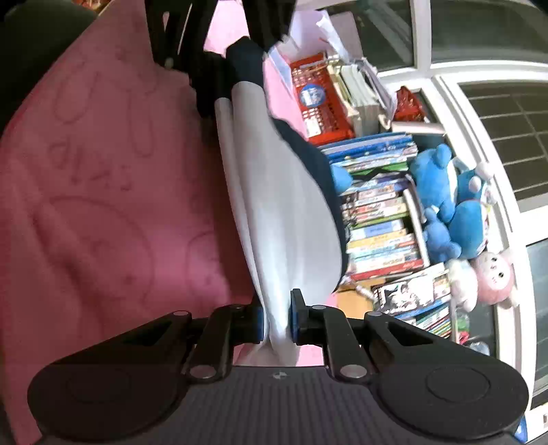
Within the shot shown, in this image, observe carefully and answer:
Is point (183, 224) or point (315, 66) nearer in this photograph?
point (183, 224)

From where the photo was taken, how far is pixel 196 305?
15.5cm

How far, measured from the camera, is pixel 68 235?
0.269ft

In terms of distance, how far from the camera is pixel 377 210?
2.004 feet

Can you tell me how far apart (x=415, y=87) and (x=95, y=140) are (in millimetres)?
1086

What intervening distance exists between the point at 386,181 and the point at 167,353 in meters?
0.645

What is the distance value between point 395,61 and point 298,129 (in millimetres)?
595

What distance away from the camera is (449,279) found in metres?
0.542

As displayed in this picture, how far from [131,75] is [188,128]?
0.221 ft

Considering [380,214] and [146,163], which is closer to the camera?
[146,163]

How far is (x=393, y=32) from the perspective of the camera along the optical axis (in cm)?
61.5

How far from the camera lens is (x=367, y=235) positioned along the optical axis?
624 millimetres

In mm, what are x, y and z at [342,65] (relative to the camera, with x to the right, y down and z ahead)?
(190, -518, 632)

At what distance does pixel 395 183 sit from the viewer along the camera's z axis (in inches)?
23.42

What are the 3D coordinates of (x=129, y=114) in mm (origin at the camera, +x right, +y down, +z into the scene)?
(-90, -74, 124)

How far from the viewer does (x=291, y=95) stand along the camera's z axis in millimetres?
656

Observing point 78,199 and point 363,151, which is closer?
point 78,199

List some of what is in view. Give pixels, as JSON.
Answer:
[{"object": "white-framed window", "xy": [445, 68]}]
